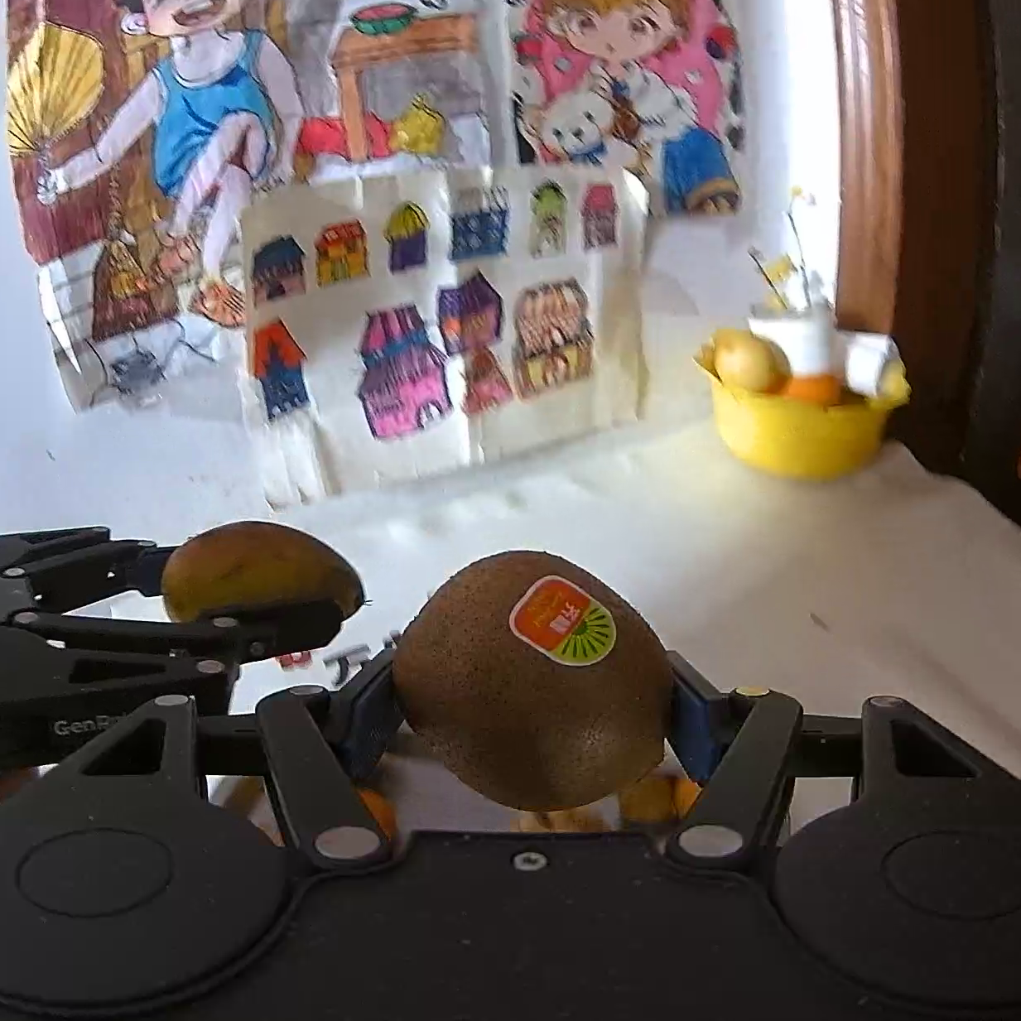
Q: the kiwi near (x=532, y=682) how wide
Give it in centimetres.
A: 5.6
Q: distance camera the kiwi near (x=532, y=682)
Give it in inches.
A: 4.2
